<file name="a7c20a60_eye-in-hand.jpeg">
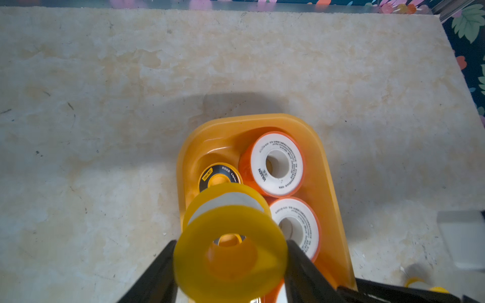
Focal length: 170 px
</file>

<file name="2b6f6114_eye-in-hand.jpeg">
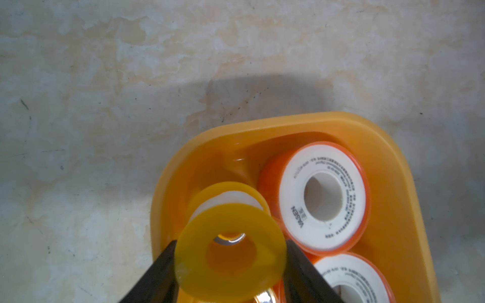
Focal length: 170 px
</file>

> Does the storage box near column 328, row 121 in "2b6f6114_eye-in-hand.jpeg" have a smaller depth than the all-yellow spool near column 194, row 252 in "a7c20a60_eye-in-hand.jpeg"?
No.
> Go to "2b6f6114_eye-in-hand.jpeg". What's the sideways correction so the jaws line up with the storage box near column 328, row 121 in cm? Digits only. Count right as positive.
6.0
